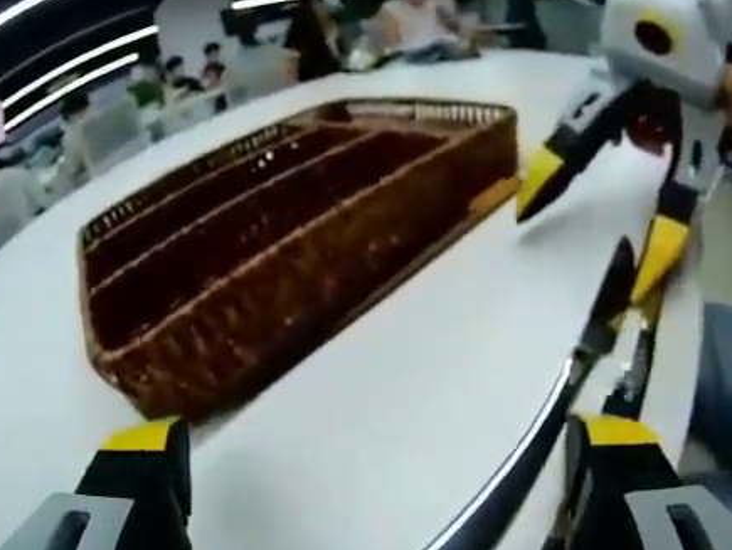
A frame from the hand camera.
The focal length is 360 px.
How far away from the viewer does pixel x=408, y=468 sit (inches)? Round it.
Approximately 5 in.
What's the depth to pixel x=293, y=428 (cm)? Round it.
It's roughly 14 cm from the lens.
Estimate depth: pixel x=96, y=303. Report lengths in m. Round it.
0.17 m from the camera.
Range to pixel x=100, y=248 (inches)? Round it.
Roughly 9 in.
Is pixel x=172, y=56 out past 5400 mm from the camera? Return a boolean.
False
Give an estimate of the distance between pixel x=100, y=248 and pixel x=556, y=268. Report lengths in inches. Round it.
About 13 in, straight-line.
